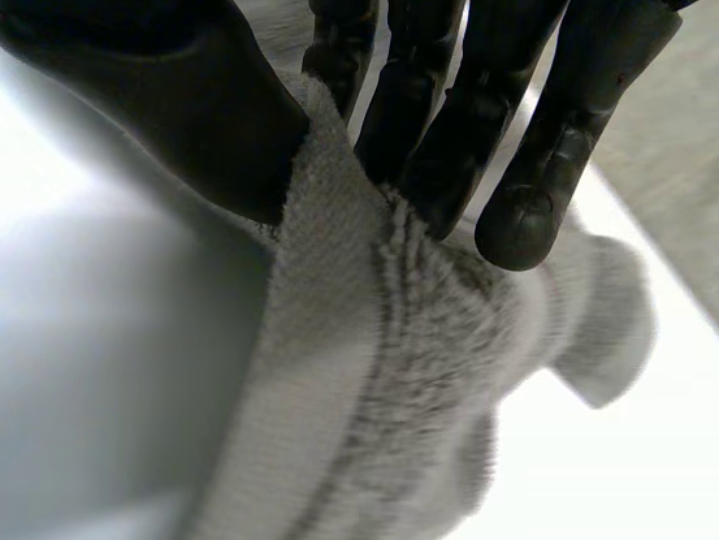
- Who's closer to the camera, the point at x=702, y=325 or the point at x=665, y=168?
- The point at x=702, y=325.
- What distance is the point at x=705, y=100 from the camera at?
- Roughly 24.1 inches.
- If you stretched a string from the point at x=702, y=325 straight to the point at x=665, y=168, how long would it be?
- Roughly 8.2 inches.
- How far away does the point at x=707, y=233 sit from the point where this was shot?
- Roughly 24.0 inches.
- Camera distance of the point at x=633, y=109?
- Roughly 26.2 inches.
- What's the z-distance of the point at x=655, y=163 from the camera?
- Roughly 25.5 inches.
